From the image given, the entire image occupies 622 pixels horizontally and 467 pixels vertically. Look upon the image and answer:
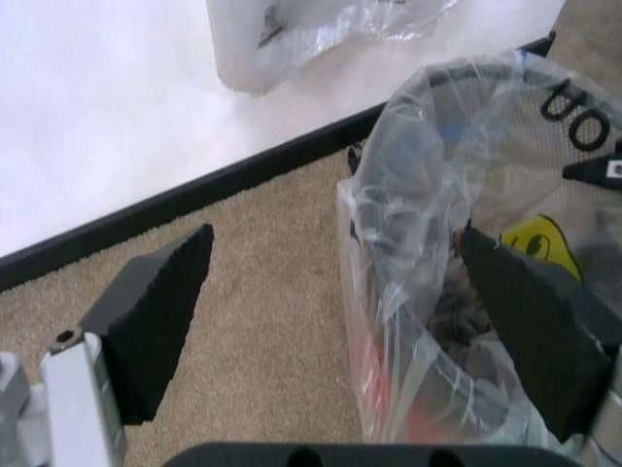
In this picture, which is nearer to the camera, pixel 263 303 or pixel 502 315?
pixel 502 315

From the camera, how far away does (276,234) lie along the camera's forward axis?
52.7 cm

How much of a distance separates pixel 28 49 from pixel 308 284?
38.9 centimetres

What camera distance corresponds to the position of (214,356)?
0.445 m

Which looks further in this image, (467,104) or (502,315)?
(467,104)

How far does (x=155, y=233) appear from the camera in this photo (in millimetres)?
529

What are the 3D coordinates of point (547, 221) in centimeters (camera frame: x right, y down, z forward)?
(22.0, -1.0, 29.1)

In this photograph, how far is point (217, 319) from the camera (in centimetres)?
46.7

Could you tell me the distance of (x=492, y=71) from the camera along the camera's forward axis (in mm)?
276

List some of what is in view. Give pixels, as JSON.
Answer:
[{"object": "bag", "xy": [418, 194]}]

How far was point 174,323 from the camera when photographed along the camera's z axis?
0.310 ft

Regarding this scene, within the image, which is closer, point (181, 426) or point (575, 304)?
point (575, 304)

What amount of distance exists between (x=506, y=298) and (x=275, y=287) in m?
0.409

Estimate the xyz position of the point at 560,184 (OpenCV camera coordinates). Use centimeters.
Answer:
(22.7, -3.4, 28.5)

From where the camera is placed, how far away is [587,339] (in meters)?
0.073

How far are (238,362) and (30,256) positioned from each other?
0.340 metres

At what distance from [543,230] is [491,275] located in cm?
24.3

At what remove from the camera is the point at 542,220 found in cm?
29.3
